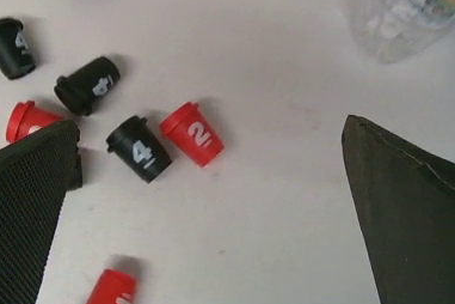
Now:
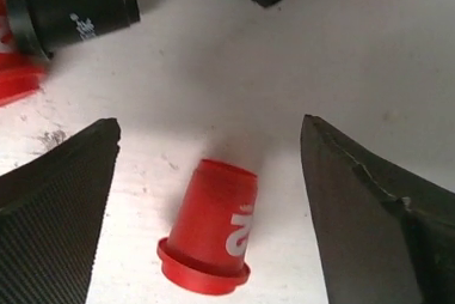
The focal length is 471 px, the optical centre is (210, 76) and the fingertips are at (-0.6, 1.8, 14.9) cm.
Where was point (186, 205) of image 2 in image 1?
[93, 294]
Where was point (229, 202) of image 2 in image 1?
[116, 291]
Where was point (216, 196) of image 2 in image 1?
[110, 289]
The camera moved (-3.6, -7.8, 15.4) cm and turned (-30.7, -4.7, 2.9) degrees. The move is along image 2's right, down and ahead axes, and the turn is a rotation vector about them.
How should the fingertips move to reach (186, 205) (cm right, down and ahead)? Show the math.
In image 1: (93, 294)
Lens distortion: small
Without the rotation = (93, 294) rotated by (30.7, 4.7, -2.9) degrees = (146, 30)
Disparity in y = 30 − 205 = -175 px
Pixels from centre = 30 − 76 = -46 px
Depth = (focal length × move down − pixels from centre × move ahead) ÷ disparity = (471 × (-7.8) − (-46) × 15.4) ÷ (-175) = (-3673.8 − (-708.4)) ÷ (-175) = -2965.4 ÷ (-175) = 16.9 cm
Right of the camera = (x − centre x) × depth ÷ focal length = (186 − 210) × 16.9 ÷ 471 = -0.9 cm
Down from the camera = (y − centre y) × depth ÷ focal length = (205 − 76) × 16.9 ÷ 471 = 4.6 cm
Offset = (right, down, depth) − fingertips = (-0.9, 4.6, 16.9) − (-0.6, 1.8, 14.9) = (-0.3, 2.8, 2.0) cm
Is that point where the fingertips would close? no
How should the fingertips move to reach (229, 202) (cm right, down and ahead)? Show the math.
In image 1: (116, 291)
Lens distortion: small
Without the rotation = (116, 291) rotated by (30.7, 4.7, -2.9) degrees = (167, 27)
Disparity in y = 27 − 202 = -175 px
Pixels from centre = 27 − 76 = -49 px
Depth = (focal length × move down − pixels from centre × move ahead) ÷ disparity = (471 × (-7.8) − (-49) × 15.4) ÷ (-175) = (-3673.8 − (-754.6)) ÷ (-175) = -2919.2 ÷ (-175) = 16.7 cm
Right of the camera = (x − centre x) × depth ÷ focal length = (229 − 210) × 16.7 ÷ 471 = 0.7 cm
Down from the camera = (y − centre y) × depth ÷ focal length = (202 − 76) × 16.7 ÷ 471 = 4.5 cm
Offset = (right, down, depth) − fingertips = (0.7, 4.5, 16.7) − (-0.6, 1.8, 14.9) = (1.3, 2.7, 1.8) cm
Is that point where the fingertips would close? no
